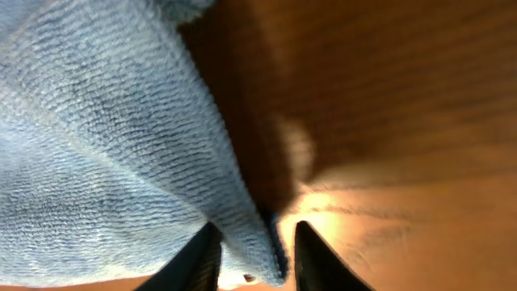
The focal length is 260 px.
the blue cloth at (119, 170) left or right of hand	Left.
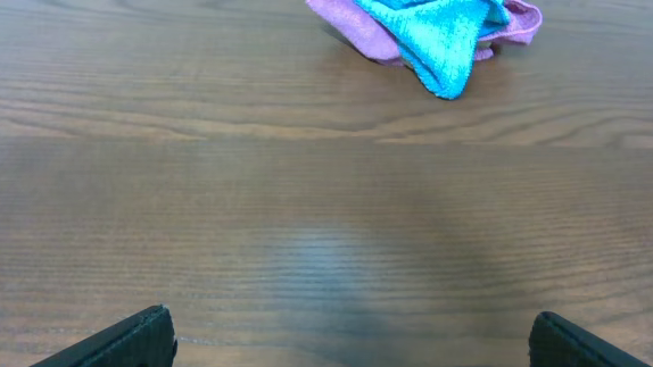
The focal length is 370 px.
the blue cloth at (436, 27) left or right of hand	Right.
